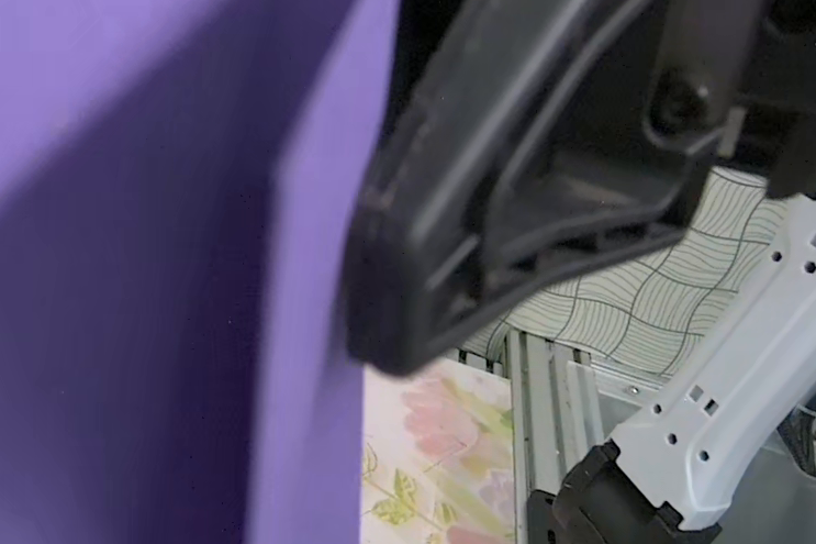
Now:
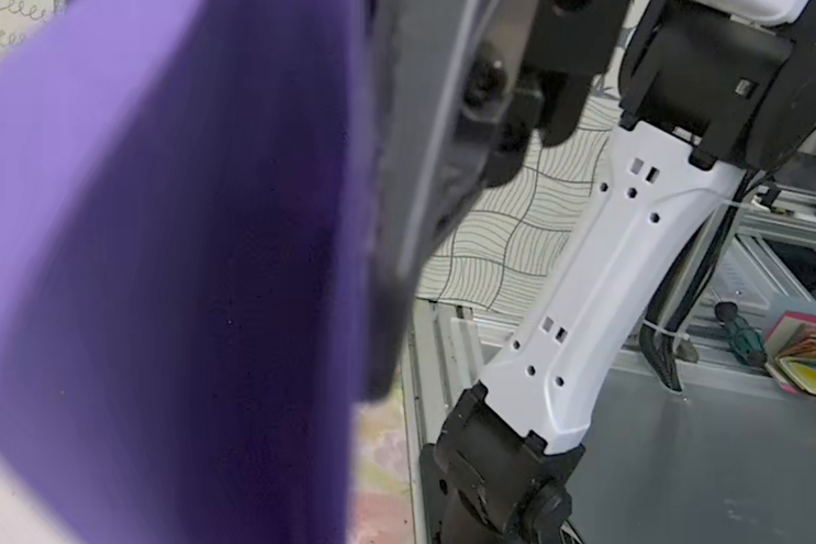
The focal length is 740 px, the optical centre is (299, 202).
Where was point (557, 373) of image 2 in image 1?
[702, 446]
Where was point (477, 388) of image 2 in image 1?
[608, 446]
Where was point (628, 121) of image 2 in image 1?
[815, 189]
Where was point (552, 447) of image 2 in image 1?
[688, 523]
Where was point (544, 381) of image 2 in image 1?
[686, 452]
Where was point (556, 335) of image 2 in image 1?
[704, 406]
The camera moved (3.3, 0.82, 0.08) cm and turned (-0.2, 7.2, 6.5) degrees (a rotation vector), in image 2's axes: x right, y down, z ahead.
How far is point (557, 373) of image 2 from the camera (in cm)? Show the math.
In image 1: (702, 446)
Lens distortion: small, but non-square pixels can throw off triangulation
Estimated depth ≈ 45.7 cm
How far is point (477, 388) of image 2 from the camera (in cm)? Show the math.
In image 1: (608, 446)
Lens distortion: small, but non-square pixels can throw off triangulation
Estimated depth ≈ 48.9 cm
